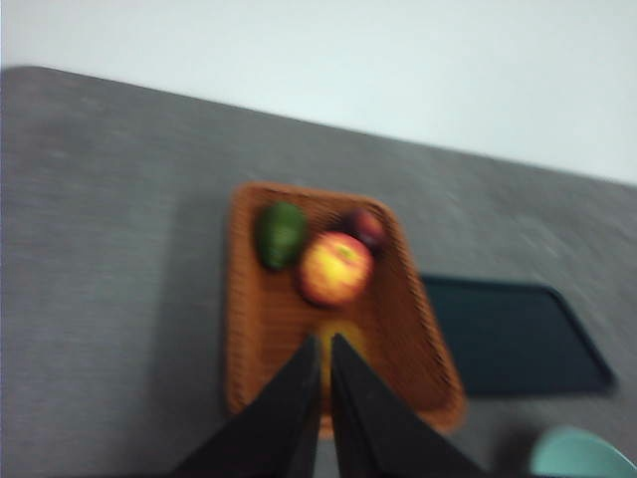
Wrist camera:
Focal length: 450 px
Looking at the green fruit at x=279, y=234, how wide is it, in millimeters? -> 52 mm
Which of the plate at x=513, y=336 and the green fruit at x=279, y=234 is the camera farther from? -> The plate
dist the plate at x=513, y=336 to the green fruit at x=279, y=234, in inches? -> 12 in
